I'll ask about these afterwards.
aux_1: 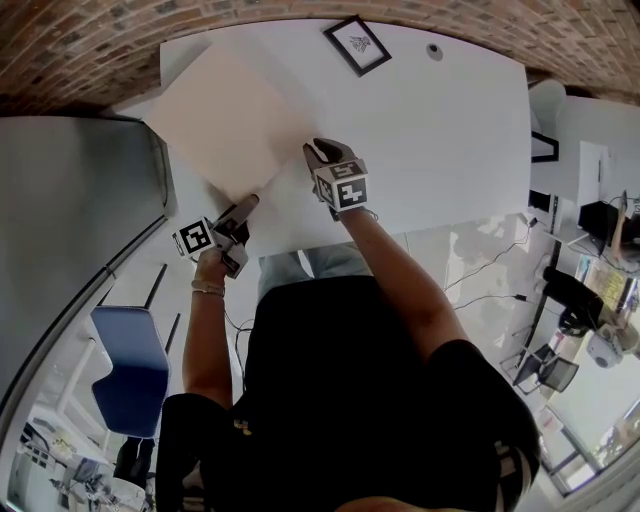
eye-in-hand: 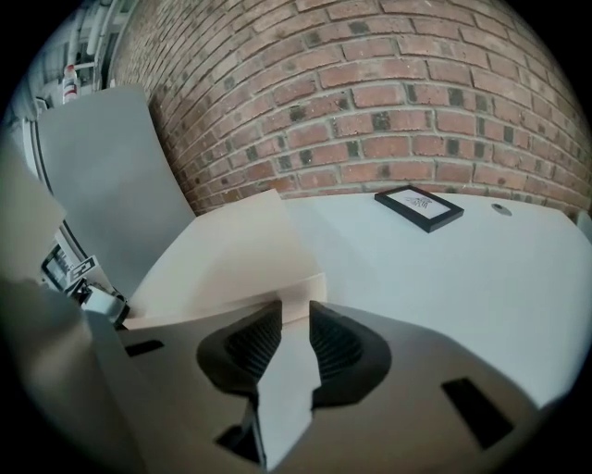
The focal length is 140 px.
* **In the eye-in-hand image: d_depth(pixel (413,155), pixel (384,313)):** 4.9 inches
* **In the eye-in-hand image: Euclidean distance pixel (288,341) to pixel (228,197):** 22.8 inches
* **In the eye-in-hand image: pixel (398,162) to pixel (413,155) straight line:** 1.6 inches
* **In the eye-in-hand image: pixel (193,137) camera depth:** 16.5 inches
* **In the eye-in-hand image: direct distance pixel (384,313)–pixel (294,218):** 10.4 inches
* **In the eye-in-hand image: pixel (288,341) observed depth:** 5.0 inches
